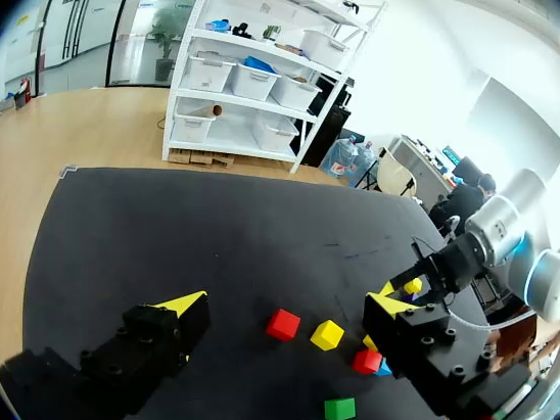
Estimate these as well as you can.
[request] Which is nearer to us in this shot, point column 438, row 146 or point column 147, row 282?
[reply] The nearer to the camera, of point column 438, row 146 and point column 147, row 282, is point column 147, row 282.
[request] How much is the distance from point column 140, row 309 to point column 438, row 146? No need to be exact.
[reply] Between point column 140, row 309 and point column 438, row 146, the distance is 4.3 metres.
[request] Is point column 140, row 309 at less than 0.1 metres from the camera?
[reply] yes
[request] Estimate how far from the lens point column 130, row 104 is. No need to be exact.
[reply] From the lens, point column 130, row 104 is about 1.9 metres away.
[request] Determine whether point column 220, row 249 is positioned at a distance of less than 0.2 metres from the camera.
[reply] no
